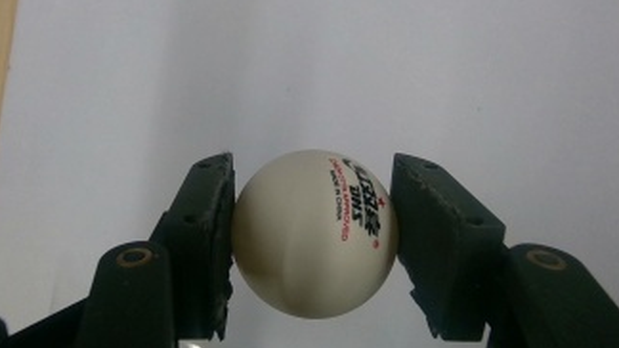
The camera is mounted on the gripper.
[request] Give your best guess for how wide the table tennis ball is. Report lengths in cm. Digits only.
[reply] 3.3
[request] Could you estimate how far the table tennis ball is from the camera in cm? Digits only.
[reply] 7.5
